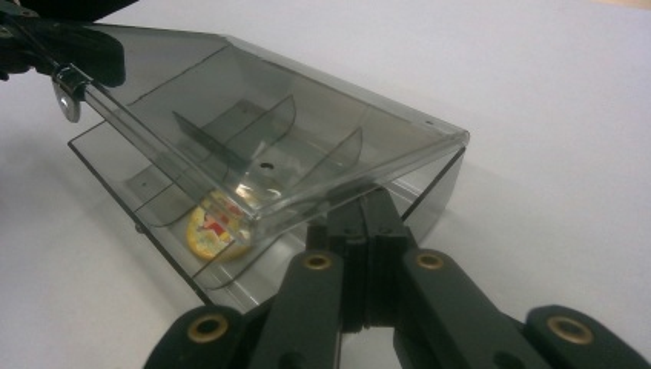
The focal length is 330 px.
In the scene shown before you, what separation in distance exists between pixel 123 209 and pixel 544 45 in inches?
13.39

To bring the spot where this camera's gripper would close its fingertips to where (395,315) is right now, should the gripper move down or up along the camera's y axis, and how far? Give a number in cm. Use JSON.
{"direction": "down", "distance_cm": 2.3}

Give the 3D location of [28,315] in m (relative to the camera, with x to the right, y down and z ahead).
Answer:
(-0.155, 0.069, 0.174)

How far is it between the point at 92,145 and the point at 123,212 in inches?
3.39

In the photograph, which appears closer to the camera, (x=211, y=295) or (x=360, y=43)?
(x=211, y=295)

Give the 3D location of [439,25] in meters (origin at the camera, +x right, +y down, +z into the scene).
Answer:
(0.107, -0.148, 0.310)

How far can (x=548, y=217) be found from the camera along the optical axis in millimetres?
174

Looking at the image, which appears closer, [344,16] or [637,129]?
[637,129]

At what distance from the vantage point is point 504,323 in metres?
0.052

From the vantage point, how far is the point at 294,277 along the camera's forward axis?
0.215 feet

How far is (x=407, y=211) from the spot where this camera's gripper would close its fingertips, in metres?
0.023

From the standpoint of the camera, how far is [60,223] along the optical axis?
211 millimetres

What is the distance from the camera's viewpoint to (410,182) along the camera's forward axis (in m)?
0.194

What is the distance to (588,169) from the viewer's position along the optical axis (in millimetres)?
191

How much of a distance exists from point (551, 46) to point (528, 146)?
12.3 centimetres

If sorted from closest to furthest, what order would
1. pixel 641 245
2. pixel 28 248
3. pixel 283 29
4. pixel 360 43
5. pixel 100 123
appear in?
1. pixel 641 245
2. pixel 28 248
3. pixel 100 123
4. pixel 360 43
5. pixel 283 29

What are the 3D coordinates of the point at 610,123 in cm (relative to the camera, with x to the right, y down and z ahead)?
(18.2, -3.8, 21.1)

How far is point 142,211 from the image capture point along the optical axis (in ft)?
0.682

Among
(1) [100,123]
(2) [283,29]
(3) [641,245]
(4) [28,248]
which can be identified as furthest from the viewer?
(2) [283,29]

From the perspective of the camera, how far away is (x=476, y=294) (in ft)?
0.195

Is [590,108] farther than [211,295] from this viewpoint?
Yes

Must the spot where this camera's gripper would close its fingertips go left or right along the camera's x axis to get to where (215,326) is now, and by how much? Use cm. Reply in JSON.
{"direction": "left", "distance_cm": 2.8}

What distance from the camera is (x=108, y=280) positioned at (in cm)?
18.1

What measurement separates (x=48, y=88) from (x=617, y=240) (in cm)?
45.7

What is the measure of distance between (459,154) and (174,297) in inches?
6.15

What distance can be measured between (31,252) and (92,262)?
0.045m

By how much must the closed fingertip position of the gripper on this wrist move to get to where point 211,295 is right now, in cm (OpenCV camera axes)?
(-6.6, 4.9, 5.4)
